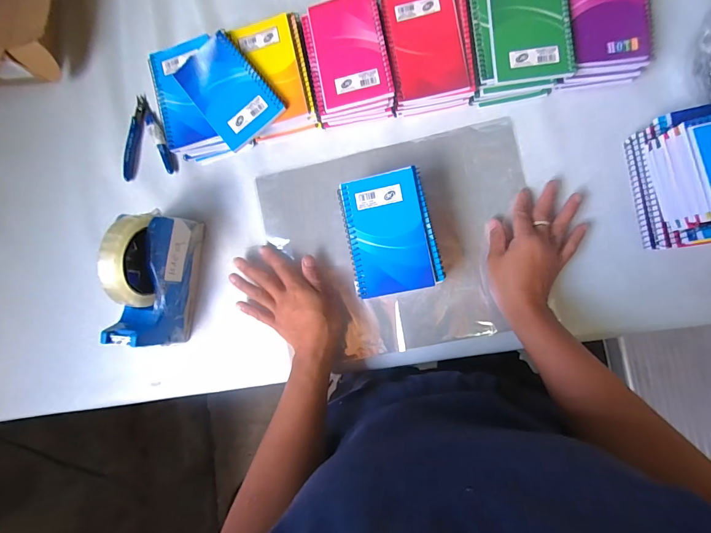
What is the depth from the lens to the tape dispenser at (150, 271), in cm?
42.0
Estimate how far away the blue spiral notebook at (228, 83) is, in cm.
42.7
